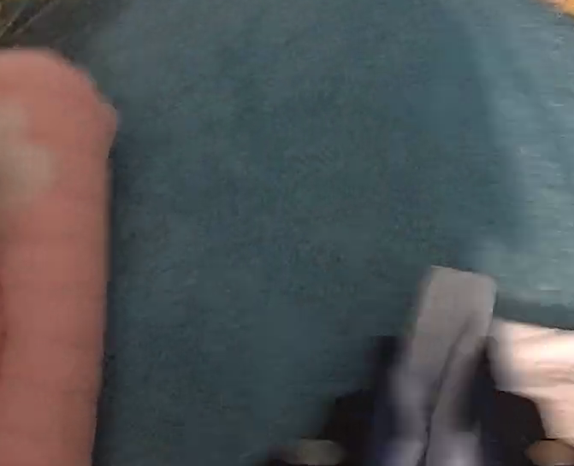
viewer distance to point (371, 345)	11.7 cm
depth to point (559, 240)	11.5 cm
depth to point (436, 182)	12.7 cm
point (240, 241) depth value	13.3 cm
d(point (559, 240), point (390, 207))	4.3 cm
